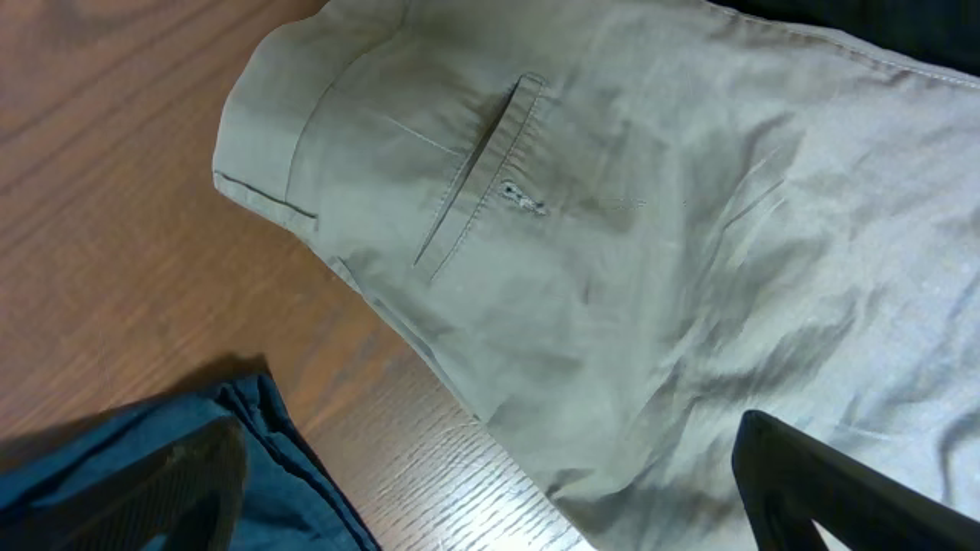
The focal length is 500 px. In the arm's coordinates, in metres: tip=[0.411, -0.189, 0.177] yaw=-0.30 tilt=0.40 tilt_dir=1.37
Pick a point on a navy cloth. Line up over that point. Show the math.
Navy cloth: pixel (297, 513)
Where the gripper would land: (499, 336)
Offset right in the picture ≈ -0.119 m
Offset up in the picture ≈ -0.114 m
Picture right, in the arm's axes = (cos(yaw), sin(yaw)) = (cos(-0.30), sin(-0.30)) = (0.955, -0.296)
Picture up, in the arm's axes = (-sin(yaw), cos(yaw)) = (0.296, 0.955)
Move = offset right * picture right + offset up * picture up = -0.119 * (0.955, -0.296) + (-0.114) * (0.296, 0.955) = (-0.147, -0.074) m
Goal = tip + move = (0.411, -0.189) + (-0.147, -0.074) = (0.264, -0.263) m
Length of the move = sqrt((-0.147)^2 + (-0.074)^2) = 0.165 m
Lined up already (within 0.02 m)? 0.165 >= 0.02, so no
